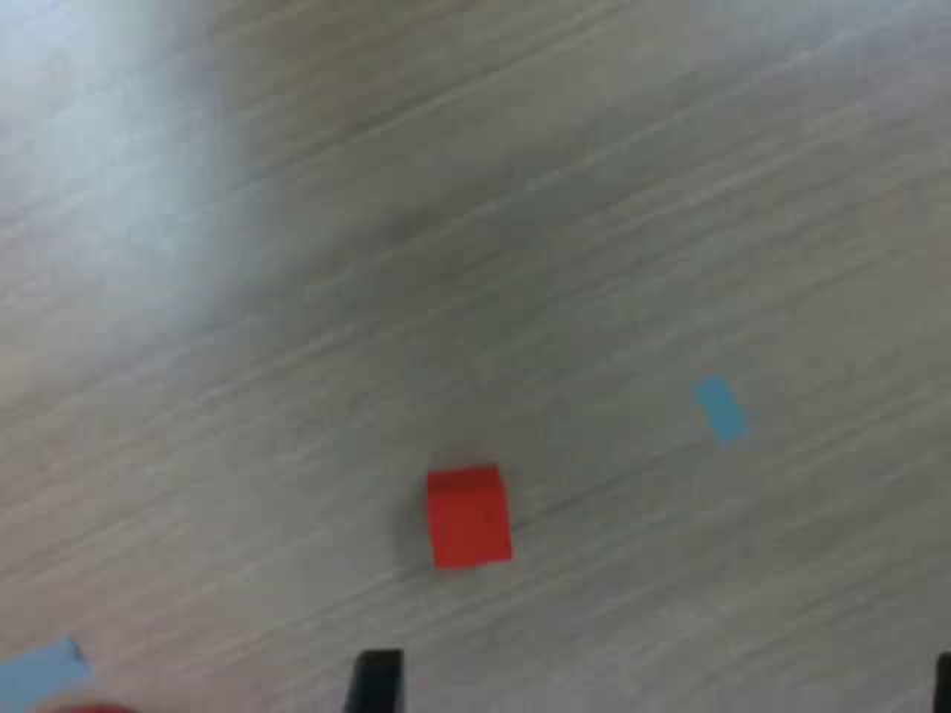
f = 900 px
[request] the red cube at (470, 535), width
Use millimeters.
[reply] 25 millimeters
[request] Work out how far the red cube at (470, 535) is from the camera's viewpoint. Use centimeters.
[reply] 29.0 centimeters
